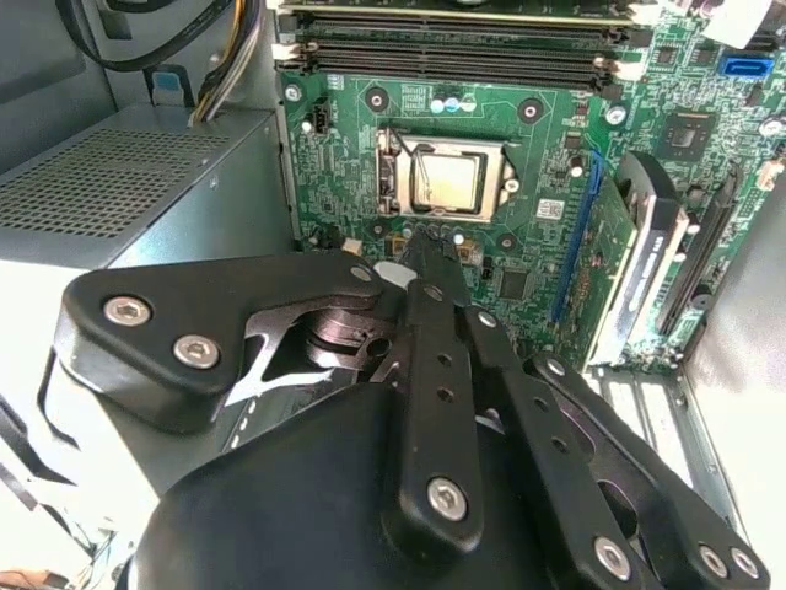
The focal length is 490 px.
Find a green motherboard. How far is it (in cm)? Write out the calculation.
Pixel: (513, 105)
Endpoints: (291, 184), (772, 187)
Apparent size = sqrt((772 - 291)**2 + (187 - 184)**2) = 481 px
True size ~ 24.4 cm
Distance = focal length * true size / apparent size = 490 * 24.4 / 481 = 24.9 cm
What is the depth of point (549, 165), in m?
0.246
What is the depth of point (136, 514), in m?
0.069
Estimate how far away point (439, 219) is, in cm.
27.6
